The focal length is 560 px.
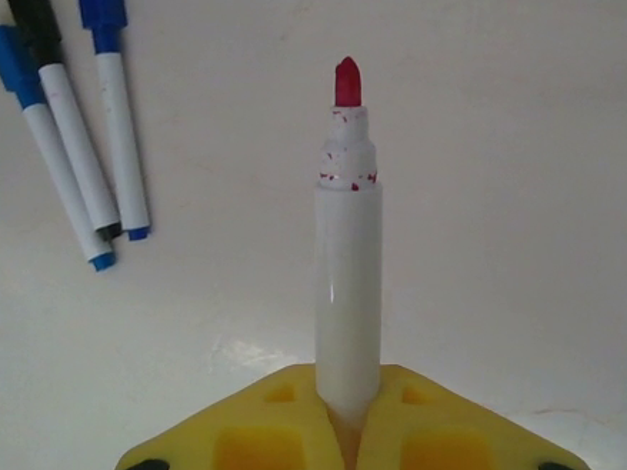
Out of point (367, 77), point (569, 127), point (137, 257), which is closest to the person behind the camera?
point (569, 127)

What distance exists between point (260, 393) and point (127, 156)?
15.6 cm

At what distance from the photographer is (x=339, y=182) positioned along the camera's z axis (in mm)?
73

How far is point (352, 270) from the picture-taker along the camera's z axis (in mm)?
75

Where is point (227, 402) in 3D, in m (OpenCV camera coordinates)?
(-0.012, 0.023, 0.080)

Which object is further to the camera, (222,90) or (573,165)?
(222,90)

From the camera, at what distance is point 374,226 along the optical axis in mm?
75

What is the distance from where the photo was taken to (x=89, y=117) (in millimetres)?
227

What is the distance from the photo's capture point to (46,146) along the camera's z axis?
0.756 feet

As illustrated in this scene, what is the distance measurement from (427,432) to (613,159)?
4.65 inches

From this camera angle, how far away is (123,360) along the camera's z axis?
24.2cm

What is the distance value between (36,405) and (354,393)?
239 millimetres

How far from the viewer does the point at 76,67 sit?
0.742 feet

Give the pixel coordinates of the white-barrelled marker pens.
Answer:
[120,147]

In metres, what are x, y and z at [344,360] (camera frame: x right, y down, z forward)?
(0.004, 0.017, 0.078)

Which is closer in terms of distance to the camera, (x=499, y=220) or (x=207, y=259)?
(x=499, y=220)

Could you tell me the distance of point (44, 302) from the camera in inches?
10.05

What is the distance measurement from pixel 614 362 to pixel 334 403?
0.403 ft
